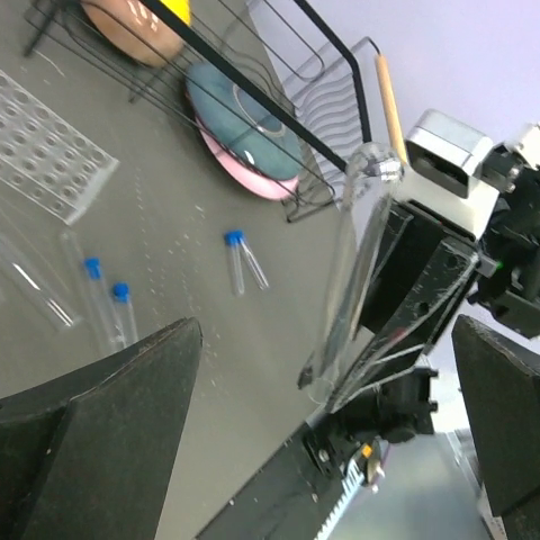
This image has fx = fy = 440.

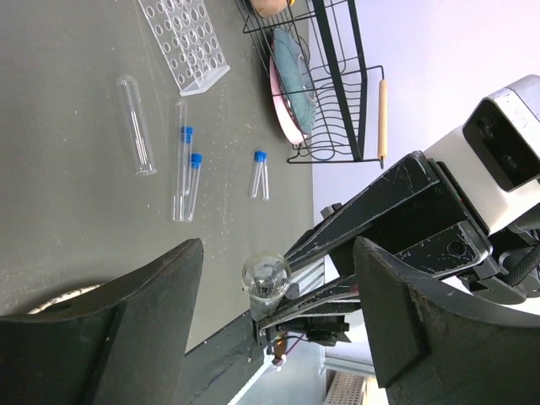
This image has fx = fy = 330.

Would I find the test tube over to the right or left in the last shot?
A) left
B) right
A)

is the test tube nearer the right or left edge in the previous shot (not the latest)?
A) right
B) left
B)

